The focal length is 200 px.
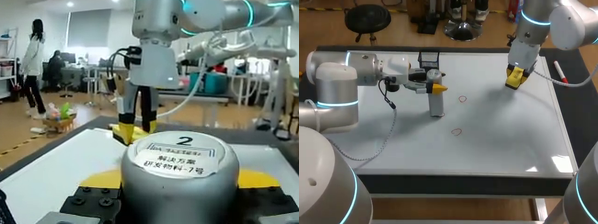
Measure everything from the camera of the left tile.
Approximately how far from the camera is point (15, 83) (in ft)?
13.240

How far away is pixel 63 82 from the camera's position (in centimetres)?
513.9

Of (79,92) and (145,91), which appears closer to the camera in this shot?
(145,91)

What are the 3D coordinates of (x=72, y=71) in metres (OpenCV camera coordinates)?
(-2.166, -1.043, 5.086)

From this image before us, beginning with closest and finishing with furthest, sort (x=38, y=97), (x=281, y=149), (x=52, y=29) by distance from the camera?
(x=281, y=149)
(x=38, y=97)
(x=52, y=29)

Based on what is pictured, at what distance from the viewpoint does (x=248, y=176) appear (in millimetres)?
87

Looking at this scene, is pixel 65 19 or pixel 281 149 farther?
pixel 65 19

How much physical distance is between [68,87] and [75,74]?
45.7 cm

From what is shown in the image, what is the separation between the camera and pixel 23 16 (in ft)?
12.628

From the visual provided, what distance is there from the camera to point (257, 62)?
3890mm

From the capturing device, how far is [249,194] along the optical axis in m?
0.072

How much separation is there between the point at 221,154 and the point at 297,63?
506.5cm

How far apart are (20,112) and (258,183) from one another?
4020 mm

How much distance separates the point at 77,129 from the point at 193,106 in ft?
11.739

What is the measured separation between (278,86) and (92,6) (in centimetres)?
504.1

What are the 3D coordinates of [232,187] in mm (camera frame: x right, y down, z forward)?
(33, 33, 73)

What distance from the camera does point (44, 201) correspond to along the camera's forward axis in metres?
0.275

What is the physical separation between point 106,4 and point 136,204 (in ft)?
17.948

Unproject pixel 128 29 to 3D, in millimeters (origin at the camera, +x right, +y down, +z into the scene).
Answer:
(-628, -2209, 4901)

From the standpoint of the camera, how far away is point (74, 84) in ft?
16.995

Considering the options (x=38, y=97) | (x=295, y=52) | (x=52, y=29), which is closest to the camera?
(x=295, y=52)

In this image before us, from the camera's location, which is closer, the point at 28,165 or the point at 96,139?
the point at 28,165

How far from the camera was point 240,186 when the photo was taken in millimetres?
81
